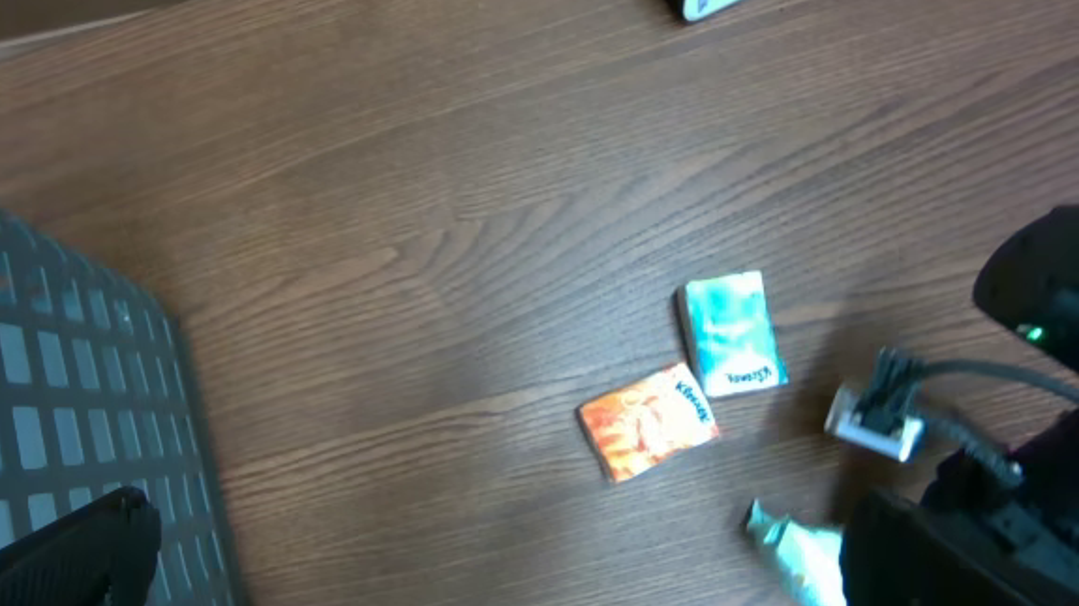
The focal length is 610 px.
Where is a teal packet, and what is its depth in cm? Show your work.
Position in the image: (723, 303)
Opposite edges: (716, 277), (746, 392)
Size in the image = sqrt((746 - 716)^2 + (392 - 277)^2) = 119 px
Physical size: about 7.4 cm
Depth = focal length * physical size / size in the image = 610 * 7.4 / 119 = 37.9 cm
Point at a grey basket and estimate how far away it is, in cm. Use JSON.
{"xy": [38, 400], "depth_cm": 25.4}
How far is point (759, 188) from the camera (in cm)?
42.4
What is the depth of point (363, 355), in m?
0.43
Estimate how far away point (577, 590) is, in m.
0.39
